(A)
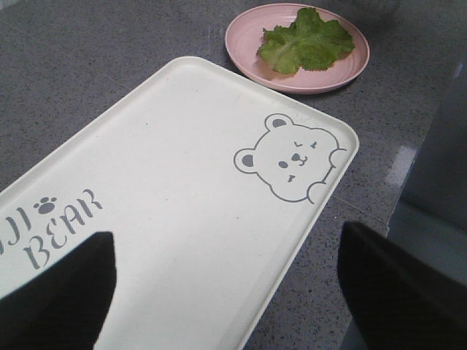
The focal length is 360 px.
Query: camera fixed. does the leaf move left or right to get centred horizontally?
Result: Left
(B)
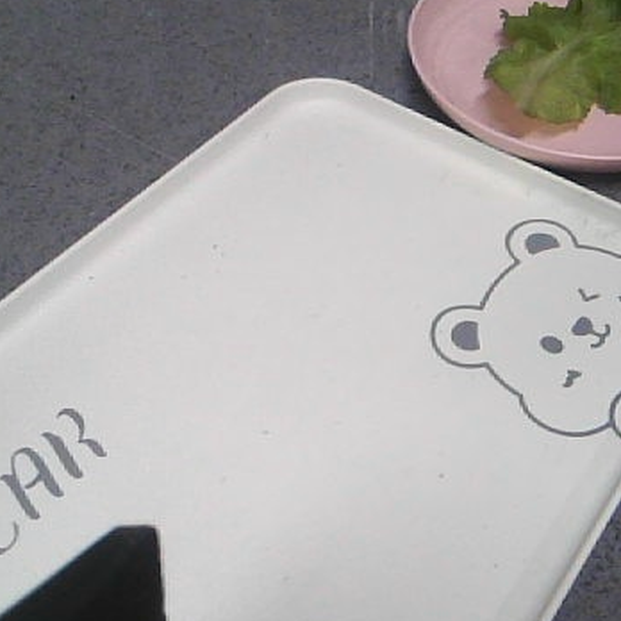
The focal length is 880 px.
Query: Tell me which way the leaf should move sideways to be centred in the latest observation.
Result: Left
